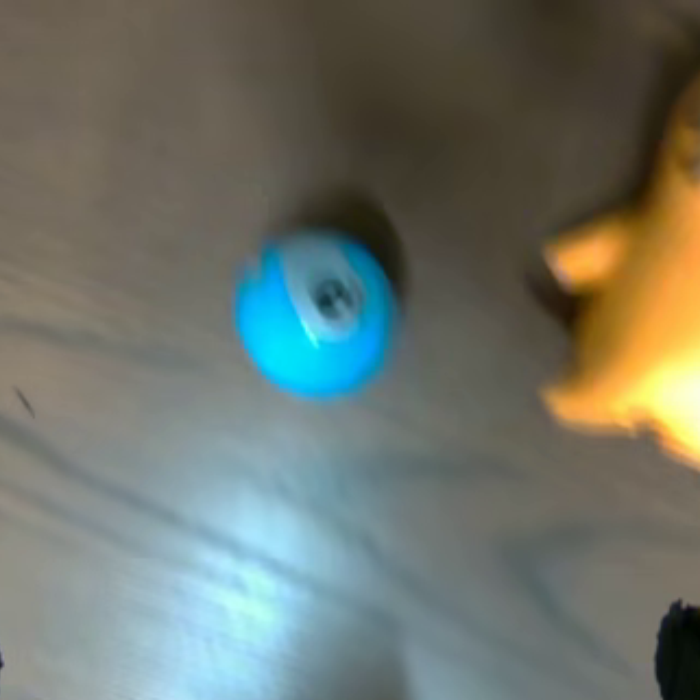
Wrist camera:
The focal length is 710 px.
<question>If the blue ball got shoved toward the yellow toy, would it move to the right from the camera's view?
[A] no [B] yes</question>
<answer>[B] yes</answer>
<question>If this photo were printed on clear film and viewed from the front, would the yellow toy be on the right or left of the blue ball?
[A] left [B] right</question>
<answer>[B] right</answer>
